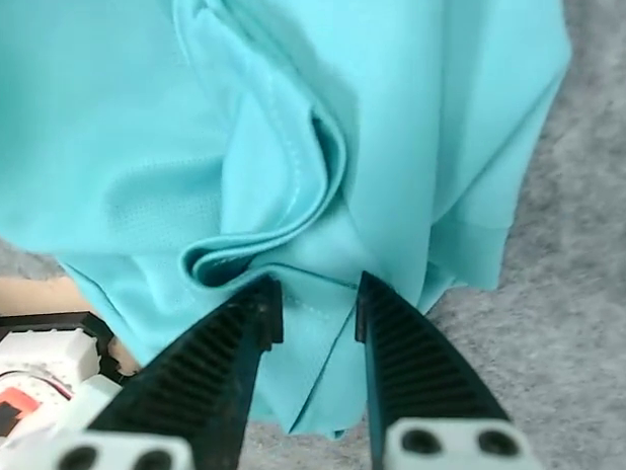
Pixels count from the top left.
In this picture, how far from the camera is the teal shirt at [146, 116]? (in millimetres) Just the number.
129
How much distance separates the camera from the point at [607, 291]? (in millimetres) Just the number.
140
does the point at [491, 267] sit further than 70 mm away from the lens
Yes
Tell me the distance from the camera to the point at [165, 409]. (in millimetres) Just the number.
86
